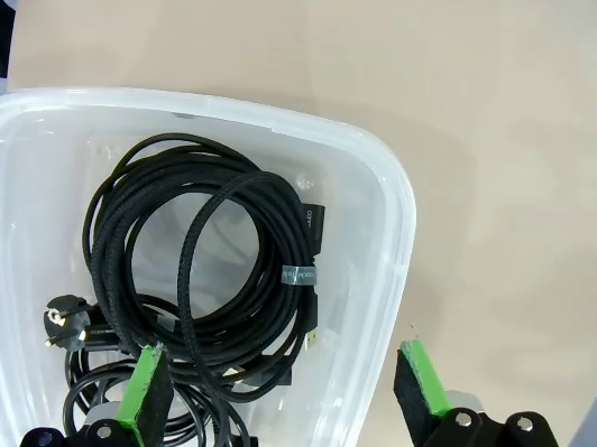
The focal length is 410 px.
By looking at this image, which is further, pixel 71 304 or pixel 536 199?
pixel 536 199

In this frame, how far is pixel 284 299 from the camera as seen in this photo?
0.760 feet

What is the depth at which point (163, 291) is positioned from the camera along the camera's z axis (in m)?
0.28

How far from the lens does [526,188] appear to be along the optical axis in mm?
278

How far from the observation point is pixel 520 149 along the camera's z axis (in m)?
0.27

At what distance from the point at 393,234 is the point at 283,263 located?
0.08 metres

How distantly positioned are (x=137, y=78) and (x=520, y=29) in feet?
0.90

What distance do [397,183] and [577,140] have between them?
0.725ft

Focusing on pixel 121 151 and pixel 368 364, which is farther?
pixel 121 151

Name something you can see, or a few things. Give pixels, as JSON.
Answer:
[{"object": "cables", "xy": [196, 276]}]

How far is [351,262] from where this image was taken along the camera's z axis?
0.29 metres

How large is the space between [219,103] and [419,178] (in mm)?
173

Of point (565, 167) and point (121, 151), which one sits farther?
point (565, 167)

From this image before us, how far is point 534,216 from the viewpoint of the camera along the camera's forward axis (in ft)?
0.93

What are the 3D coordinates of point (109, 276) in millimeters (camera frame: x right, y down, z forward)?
(-106, 29, 209)

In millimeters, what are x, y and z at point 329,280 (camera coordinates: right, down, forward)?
(22, 41, 289)

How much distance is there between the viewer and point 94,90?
139 mm

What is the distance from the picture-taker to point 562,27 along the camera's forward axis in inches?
9.63
